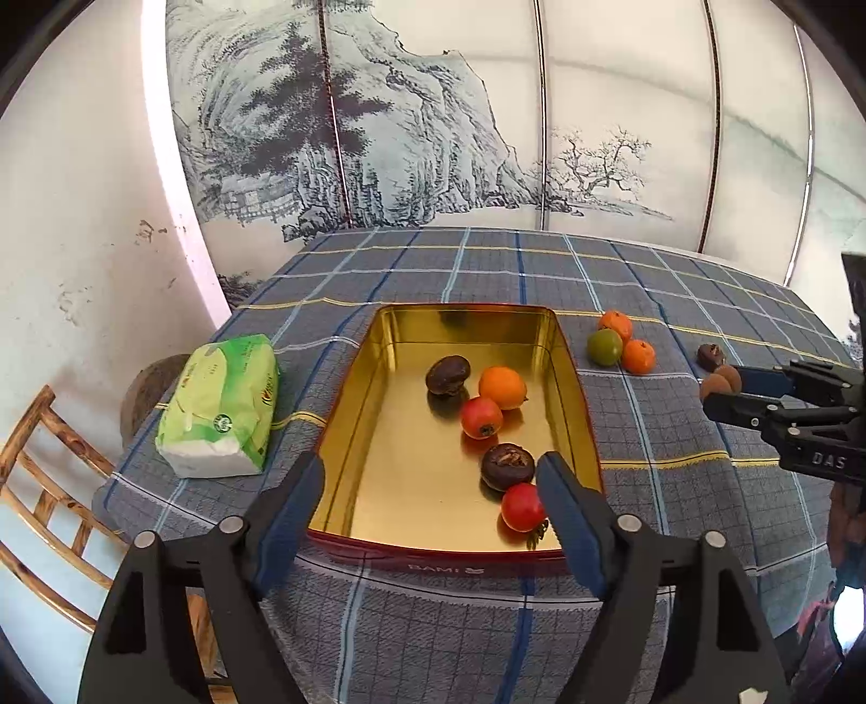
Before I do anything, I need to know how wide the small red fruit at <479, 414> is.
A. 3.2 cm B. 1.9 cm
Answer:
A
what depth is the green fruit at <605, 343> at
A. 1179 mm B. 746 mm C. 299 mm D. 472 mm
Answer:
C
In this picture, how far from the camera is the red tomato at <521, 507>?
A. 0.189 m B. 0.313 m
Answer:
A
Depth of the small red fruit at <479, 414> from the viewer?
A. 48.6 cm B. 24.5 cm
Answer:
B
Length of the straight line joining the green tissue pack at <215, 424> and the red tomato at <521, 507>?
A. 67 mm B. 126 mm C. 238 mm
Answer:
C
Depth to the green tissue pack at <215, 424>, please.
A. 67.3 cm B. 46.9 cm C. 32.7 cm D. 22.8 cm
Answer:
D
